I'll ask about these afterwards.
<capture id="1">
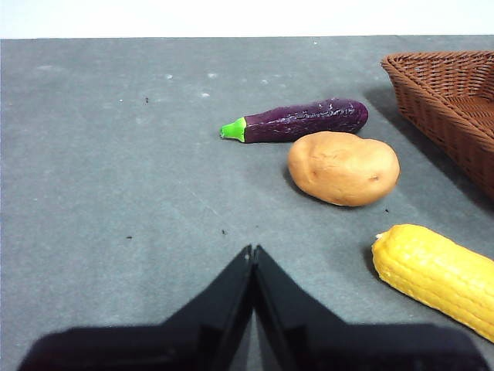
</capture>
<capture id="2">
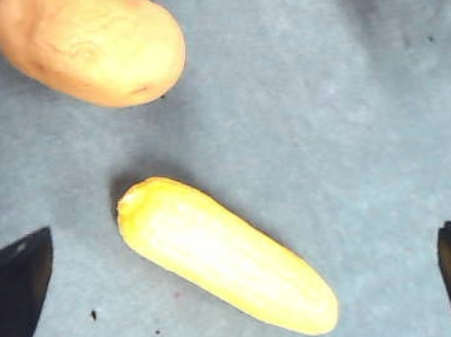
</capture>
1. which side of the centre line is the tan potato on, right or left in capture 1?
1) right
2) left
1
